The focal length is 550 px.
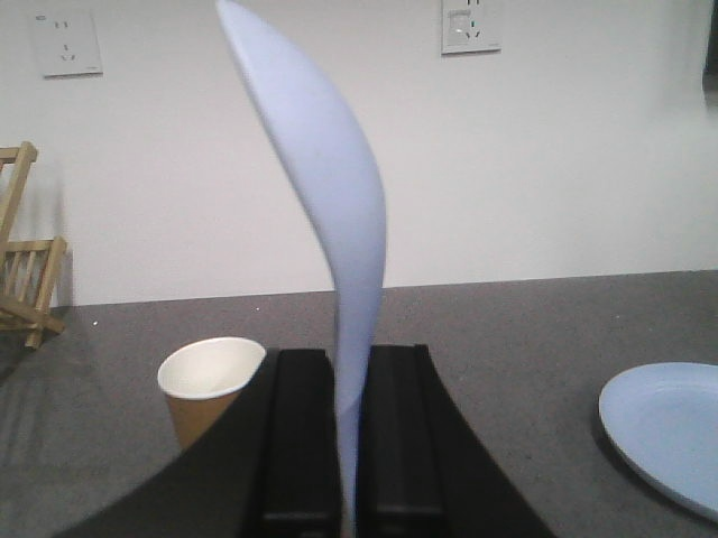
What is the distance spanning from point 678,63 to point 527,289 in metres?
0.393

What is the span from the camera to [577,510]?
0.464m

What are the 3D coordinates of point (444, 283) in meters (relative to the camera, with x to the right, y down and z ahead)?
(0.163, 0.059, 0.915)

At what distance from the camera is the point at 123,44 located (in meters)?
0.782

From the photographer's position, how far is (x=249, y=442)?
8.2cm

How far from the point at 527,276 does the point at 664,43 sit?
39.4 centimetres

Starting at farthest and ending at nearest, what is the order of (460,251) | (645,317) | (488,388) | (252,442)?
(460,251) > (645,317) > (488,388) > (252,442)

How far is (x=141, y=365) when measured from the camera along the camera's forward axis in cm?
71.9

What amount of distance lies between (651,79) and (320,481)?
0.904 meters

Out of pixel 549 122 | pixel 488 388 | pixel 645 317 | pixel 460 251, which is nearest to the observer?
pixel 488 388

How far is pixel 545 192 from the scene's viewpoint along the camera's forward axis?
2.846ft

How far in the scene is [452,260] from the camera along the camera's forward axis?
0.903 m

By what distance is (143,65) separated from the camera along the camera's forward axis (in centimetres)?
79.2

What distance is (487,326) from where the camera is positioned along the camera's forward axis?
0.770 m

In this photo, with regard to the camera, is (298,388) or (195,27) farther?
(195,27)

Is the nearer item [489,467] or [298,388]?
[489,467]

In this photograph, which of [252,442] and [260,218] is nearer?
[252,442]

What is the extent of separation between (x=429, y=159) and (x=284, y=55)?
76.4cm

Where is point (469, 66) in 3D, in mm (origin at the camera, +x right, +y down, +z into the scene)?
(178, -261, 802)

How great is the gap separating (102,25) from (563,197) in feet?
2.373

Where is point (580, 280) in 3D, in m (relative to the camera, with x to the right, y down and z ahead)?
(0.376, 0.054, 0.896)

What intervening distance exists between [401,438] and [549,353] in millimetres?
662

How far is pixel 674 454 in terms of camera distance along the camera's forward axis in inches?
19.72
